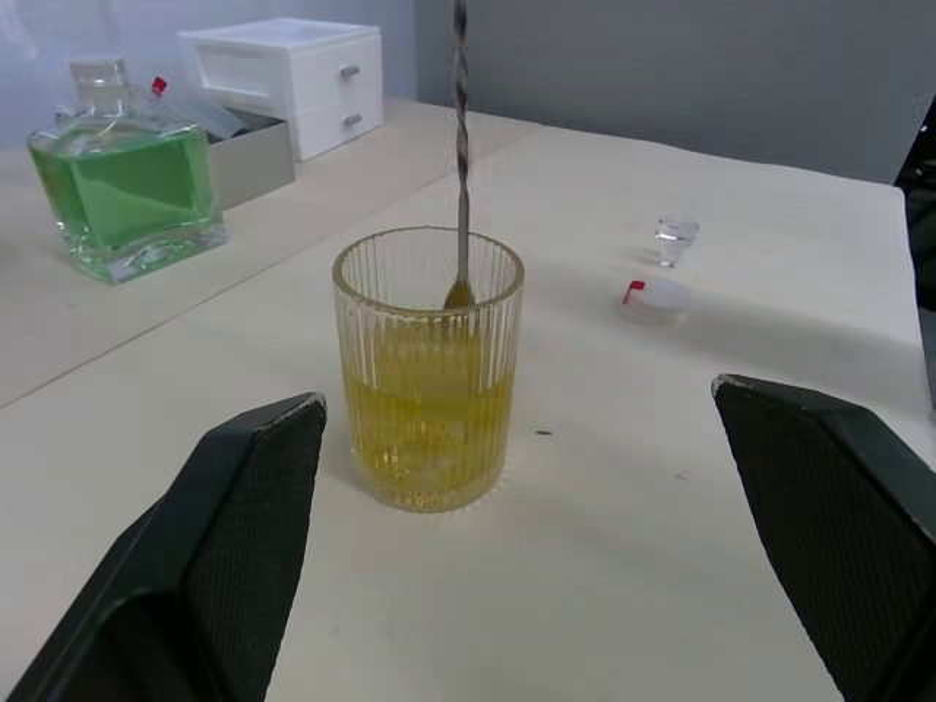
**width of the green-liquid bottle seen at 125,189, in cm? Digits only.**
10.6

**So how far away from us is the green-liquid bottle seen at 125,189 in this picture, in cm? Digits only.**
36.0

